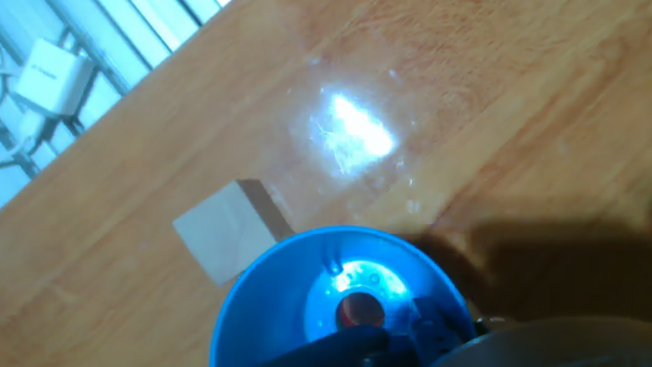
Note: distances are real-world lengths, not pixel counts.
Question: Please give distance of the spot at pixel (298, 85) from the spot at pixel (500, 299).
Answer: 0.22 m

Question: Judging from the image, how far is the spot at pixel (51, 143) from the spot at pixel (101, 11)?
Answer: approx 0.11 m

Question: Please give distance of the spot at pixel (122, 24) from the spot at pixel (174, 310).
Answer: Approximately 0.23 m.

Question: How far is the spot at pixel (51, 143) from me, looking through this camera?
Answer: Looks like 0.46 m.

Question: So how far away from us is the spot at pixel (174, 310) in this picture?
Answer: 0.46 m or so.

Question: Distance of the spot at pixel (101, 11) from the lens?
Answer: 0.45 m, roughly.

